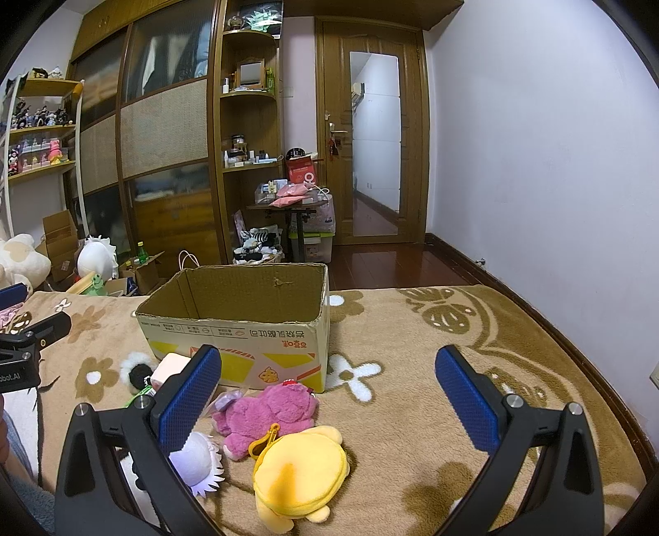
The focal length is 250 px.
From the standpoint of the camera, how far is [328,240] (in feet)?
5.458

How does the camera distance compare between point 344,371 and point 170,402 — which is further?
point 344,371

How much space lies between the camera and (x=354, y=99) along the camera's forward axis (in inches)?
65.17

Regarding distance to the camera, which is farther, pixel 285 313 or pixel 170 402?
pixel 285 313

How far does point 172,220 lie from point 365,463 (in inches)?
64.19

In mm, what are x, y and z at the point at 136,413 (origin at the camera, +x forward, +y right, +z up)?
(52, -59, -43)

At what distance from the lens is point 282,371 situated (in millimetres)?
273

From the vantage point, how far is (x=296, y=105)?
1589 millimetres

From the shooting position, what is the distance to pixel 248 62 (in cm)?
111.9

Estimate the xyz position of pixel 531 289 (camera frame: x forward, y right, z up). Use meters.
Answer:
(0.996, 1.037, -0.078)

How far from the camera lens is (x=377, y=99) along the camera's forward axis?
1653mm

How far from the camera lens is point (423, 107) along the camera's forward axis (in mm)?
1655

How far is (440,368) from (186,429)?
0.337 ft

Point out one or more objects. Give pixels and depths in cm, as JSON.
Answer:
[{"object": "pink plush", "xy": [268, 417], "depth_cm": 22.2}, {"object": "box", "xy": [239, 330], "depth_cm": 24.8}, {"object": "rounded yellow plush", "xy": [301, 478], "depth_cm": 15.2}]

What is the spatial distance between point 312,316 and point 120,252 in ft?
5.963

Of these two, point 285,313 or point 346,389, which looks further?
point 285,313

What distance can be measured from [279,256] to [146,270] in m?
0.771

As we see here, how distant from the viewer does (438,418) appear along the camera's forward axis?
0.232 m
